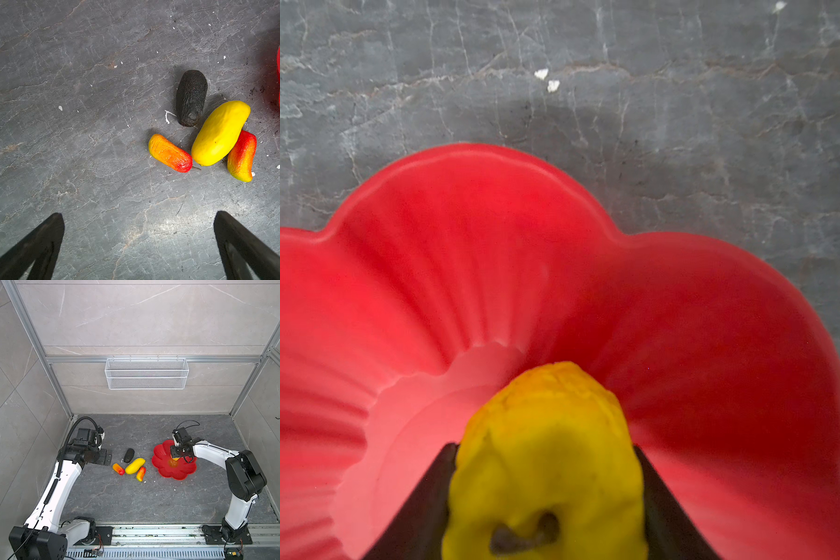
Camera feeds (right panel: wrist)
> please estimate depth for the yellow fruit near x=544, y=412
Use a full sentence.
The yellow fruit near x=544, y=412 has a depth from the camera of 7.5 centimeters.
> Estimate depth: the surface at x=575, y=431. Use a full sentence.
The z-distance from the camera to the surface at x=575, y=431 is 7.4 centimeters.
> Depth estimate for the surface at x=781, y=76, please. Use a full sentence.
The range from the camera to the surface at x=781, y=76 is 14.3 centimeters.
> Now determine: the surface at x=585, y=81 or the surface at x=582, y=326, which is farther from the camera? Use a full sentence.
Between the surface at x=585, y=81 and the surface at x=582, y=326, the one lying at greater depth is the surface at x=585, y=81.
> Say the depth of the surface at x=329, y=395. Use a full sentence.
Relative to the camera, the surface at x=329, y=395 sits at a depth of 11.9 centimeters.
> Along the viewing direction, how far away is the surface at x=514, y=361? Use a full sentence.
The scene depth at the surface at x=514, y=361 is 13.2 centimeters.
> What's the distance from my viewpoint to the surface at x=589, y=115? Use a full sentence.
The distance between the lens and the surface at x=589, y=115 is 14.1 centimeters.
